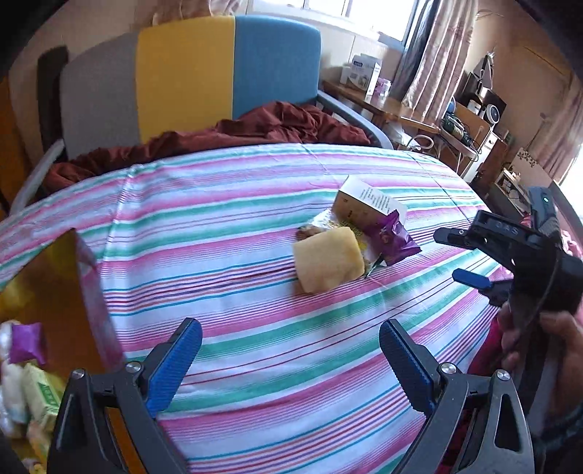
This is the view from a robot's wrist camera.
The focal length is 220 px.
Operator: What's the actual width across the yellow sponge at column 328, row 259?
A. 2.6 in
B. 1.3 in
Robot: A
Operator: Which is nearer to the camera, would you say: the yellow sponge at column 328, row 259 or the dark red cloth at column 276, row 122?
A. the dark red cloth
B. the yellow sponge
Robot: B
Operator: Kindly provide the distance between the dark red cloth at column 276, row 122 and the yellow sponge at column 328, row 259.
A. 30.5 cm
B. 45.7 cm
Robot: B
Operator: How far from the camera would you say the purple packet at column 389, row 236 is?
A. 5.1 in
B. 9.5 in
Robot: B
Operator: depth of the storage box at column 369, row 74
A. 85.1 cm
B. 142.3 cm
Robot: A
